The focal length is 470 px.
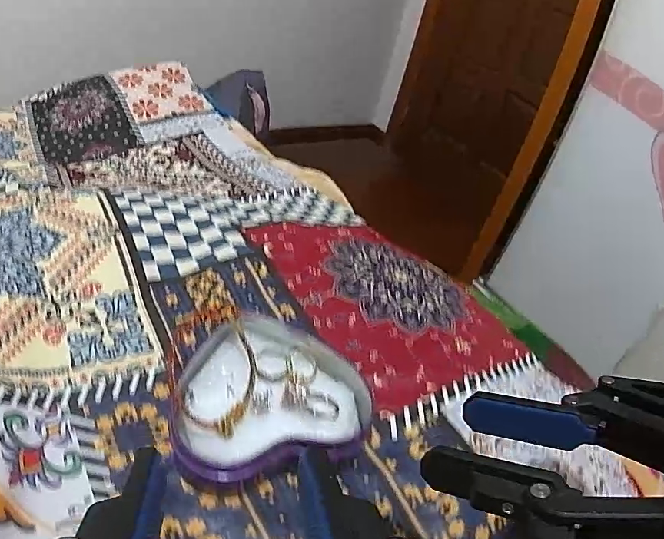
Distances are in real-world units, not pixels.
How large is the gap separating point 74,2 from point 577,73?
1.321 meters

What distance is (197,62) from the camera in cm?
147.3

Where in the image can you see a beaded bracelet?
(233, 401)

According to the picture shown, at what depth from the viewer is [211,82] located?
156.2 cm

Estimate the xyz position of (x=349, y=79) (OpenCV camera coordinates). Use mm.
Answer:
(108, -856, 2018)

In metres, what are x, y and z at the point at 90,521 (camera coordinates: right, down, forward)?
(-0.046, 0.049, 0.074)

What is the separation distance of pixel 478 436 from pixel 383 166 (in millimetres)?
1990

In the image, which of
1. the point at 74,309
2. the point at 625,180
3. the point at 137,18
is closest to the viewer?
the point at 74,309

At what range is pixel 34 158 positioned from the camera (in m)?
0.535

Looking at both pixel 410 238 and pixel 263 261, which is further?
pixel 410 238

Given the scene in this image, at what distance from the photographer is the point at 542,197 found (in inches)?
46.42

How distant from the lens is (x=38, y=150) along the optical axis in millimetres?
557

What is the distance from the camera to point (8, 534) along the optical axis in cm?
14.5

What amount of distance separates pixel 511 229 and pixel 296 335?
3.771 ft

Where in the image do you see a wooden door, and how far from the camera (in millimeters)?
(509, 38), 1642 millimeters

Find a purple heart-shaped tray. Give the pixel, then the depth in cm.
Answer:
(354,440), 21.2 cm

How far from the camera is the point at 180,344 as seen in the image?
0.878ft

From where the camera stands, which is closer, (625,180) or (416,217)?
(625,180)

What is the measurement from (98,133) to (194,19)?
0.988 meters

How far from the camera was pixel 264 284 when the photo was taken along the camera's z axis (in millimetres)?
326
